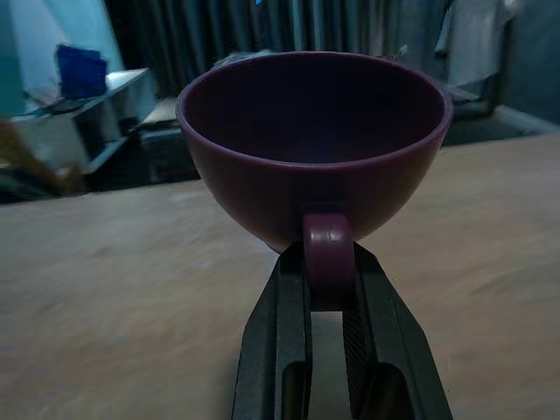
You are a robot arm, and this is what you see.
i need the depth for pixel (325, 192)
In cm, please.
9cm.
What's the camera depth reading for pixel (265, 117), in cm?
17cm.
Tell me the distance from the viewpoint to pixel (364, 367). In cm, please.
7cm.
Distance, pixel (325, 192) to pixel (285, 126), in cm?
10cm.
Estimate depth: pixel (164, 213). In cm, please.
29cm.
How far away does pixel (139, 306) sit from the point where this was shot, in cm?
20cm.
